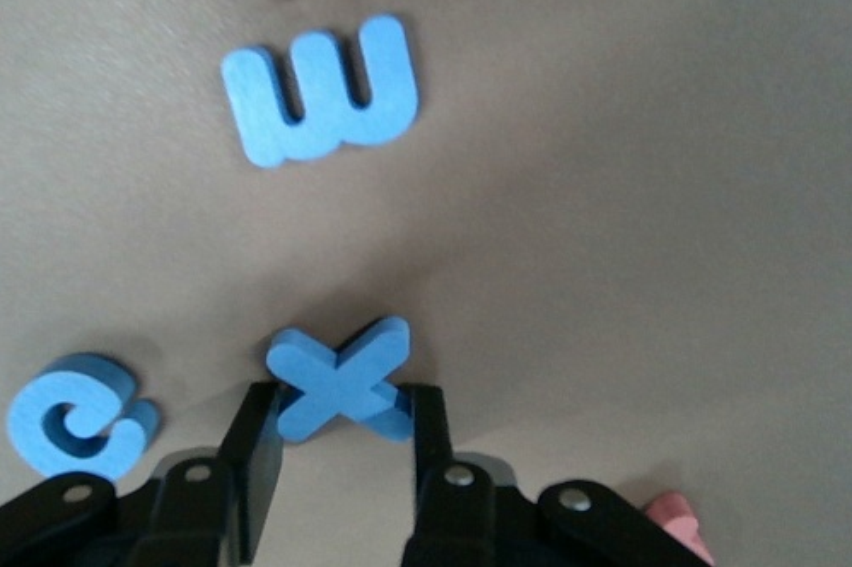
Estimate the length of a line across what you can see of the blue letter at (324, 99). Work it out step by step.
Physical size: about 2.3 cm
Edge pixels: (308, 32), (336, 147)
Size in the image = sqrt((336 - 308)^2 + (147 - 32)^2) = 118 px
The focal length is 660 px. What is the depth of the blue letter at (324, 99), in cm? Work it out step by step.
Distance from the camera = focal length * physical size / size in the image = 660 * 2.3 / 118 = 12.9 cm
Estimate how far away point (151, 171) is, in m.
0.144
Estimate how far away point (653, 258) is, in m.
0.148
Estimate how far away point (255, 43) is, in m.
0.135
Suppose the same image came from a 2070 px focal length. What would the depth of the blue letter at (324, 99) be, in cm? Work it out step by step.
Distance from the camera = focal length * physical size / size in the image = 2070 * 2.3 / 118 = 40.3 cm
